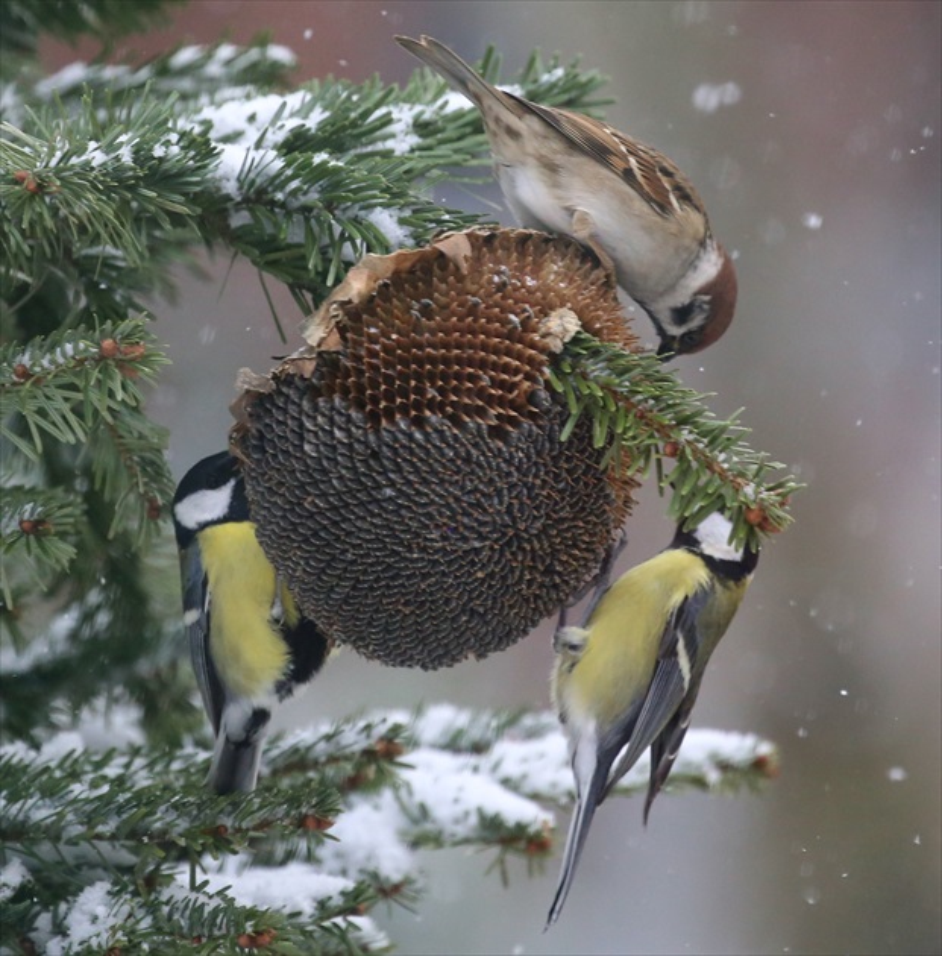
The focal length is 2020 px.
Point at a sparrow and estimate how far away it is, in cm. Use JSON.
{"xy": [606, 204], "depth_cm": 63.4}
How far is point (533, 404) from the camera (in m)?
0.503
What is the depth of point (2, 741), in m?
0.600
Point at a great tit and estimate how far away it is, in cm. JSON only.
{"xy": [643, 668], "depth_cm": 70.3}
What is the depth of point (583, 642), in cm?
69.8
